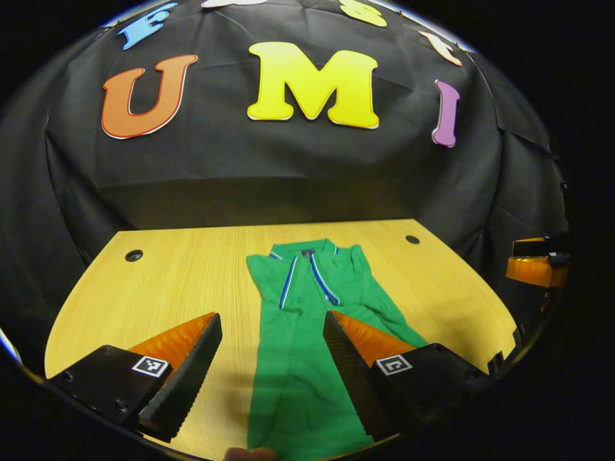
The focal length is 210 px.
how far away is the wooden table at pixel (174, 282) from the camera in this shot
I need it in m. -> Close to 0.357m.
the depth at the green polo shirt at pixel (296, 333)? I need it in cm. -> 29.5cm or so.
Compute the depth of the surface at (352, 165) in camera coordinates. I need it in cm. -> I'd estimate 52.1cm.
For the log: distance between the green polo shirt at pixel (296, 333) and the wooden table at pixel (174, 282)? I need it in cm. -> They're about 28.3cm apart.
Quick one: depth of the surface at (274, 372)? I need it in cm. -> Depth: 22.5cm.
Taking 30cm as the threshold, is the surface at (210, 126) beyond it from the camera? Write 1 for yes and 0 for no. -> 1
